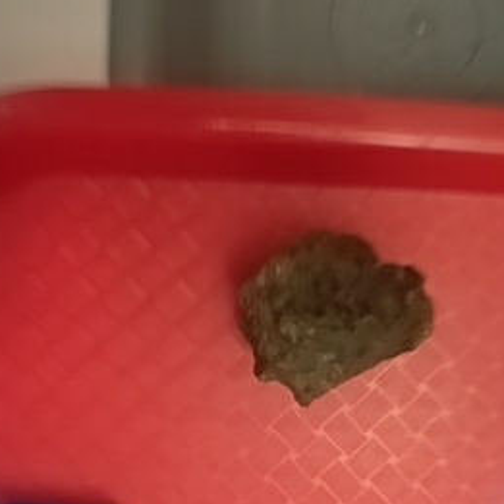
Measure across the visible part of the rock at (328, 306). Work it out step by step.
Actual size ≈ 3.2 cm
Edges: (295, 243), (363, 371)
Size in pixels = √((363 − 295)² + (371 − 243)²) = 145 px
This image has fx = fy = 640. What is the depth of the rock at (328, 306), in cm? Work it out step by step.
Depth = focal length × actual size / size in pixels = 640 × 3.2 / 145 = 14.1 cm
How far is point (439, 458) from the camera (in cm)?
16.9
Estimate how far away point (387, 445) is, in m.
0.168
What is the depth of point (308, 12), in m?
0.171
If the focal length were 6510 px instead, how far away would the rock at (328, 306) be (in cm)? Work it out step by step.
Depth = focal length × actual size / size in pixels = 6510 × 3.2 / 145 = 143.7 cm
